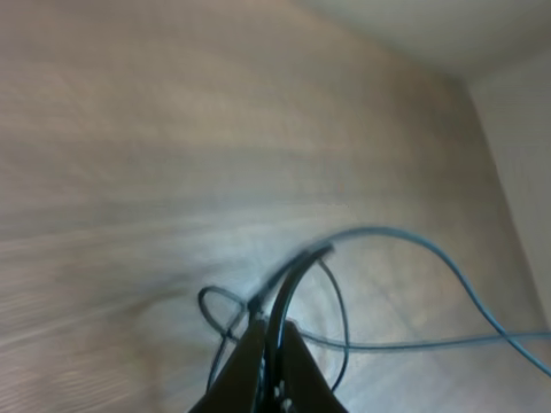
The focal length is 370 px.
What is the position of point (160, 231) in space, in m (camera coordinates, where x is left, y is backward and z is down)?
(0.069, -0.224, 0.015)

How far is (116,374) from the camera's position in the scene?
7.33 inches

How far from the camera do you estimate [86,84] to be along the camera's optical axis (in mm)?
216

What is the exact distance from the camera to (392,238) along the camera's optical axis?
420mm

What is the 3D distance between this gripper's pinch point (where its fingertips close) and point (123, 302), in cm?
13.2

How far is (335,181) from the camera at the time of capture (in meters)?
0.369

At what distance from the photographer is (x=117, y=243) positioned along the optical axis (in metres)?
0.205

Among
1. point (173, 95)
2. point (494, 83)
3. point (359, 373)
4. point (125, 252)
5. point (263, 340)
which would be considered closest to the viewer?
point (263, 340)

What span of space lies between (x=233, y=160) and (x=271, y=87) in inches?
3.77

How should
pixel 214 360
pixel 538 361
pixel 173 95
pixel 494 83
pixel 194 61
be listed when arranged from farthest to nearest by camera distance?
pixel 494 83 → pixel 538 361 → pixel 194 61 → pixel 173 95 → pixel 214 360

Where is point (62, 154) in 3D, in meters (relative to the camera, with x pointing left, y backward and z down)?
(0.113, -0.197, -0.028)

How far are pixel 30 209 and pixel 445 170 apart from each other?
58.4 cm

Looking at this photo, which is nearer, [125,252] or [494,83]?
[125,252]

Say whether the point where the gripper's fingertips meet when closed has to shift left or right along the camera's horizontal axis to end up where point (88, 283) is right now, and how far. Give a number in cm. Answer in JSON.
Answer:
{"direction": "left", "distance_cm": 9.4}

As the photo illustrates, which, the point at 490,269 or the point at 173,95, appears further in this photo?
the point at 490,269

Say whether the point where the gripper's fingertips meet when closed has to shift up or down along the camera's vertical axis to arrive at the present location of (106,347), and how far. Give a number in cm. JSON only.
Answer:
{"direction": "down", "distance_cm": 3.7}

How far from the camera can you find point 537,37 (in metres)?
0.721

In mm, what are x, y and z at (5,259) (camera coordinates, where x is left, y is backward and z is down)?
(123, -167, 24)

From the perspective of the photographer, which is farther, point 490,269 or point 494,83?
point 494,83

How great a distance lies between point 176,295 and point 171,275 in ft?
0.039

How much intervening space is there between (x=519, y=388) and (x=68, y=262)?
0.677 m

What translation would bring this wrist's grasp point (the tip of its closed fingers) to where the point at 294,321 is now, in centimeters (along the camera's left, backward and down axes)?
(-1.5, -18.5, 5.3)

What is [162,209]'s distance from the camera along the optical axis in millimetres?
229

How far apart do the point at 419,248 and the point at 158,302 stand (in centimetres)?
35.0

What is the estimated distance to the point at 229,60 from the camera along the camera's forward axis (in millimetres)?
308

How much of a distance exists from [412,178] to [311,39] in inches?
8.86

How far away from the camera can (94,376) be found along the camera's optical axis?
0.180 m
